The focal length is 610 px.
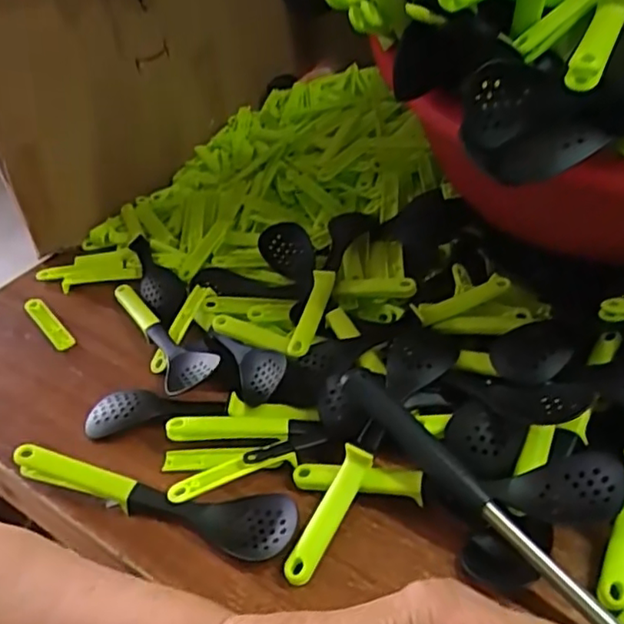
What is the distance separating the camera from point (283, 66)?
0.818m

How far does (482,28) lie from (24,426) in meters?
0.387

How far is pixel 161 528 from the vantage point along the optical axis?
0.351 meters

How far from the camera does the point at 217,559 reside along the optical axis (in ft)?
1.090

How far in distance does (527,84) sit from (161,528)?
12.34 inches

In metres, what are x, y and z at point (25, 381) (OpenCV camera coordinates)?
(-0.214, 0.052, 0.459)

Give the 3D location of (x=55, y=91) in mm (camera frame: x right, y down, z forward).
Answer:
(-308, -264, 736)

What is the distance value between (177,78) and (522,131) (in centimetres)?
51.6

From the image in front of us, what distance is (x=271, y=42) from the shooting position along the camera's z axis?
755mm

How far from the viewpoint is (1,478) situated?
408mm

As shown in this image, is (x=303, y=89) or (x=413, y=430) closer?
(x=413, y=430)

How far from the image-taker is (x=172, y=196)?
0.589 metres

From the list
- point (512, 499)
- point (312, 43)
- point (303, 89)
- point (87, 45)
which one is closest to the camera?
point (512, 499)

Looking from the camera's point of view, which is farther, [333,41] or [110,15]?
[333,41]

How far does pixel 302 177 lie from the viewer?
55.5cm

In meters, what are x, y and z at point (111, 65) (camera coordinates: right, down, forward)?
(-0.217, -0.266, 0.662)

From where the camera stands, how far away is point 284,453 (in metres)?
0.370

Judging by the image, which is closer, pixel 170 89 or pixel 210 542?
pixel 210 542

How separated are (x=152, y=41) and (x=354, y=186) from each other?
239 mm

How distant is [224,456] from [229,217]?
0.241 metres

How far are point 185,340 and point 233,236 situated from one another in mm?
113

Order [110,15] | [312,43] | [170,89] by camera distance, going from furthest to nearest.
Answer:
[312,43], [170,89], [110,15]

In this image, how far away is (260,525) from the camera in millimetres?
342
